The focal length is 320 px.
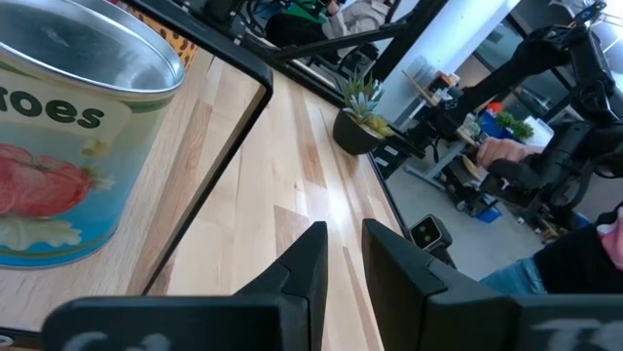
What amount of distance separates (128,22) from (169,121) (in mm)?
145

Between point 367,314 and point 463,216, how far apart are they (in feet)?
11.55

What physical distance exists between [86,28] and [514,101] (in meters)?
4.61

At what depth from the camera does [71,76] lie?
0.09 meters

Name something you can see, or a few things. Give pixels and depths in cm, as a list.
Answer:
- tomato can [67,136]: 10.1 cm

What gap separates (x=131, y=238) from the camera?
17.6 centimetres

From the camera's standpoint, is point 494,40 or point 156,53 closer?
point 156,53

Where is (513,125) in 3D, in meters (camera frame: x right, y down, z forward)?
(2.062, -0.554, 3.243)

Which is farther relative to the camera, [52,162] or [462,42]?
[462,42]

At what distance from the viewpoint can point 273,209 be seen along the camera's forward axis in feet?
1.12

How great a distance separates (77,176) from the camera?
114mm

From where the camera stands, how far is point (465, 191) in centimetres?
358.5

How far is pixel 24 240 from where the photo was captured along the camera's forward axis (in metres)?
0.13

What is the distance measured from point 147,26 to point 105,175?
0.220ft

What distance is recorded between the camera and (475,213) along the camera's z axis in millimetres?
3561

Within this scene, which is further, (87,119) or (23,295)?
(23,295)

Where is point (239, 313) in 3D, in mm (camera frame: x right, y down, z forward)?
(-8, 15, 35)

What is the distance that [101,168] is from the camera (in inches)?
4.61
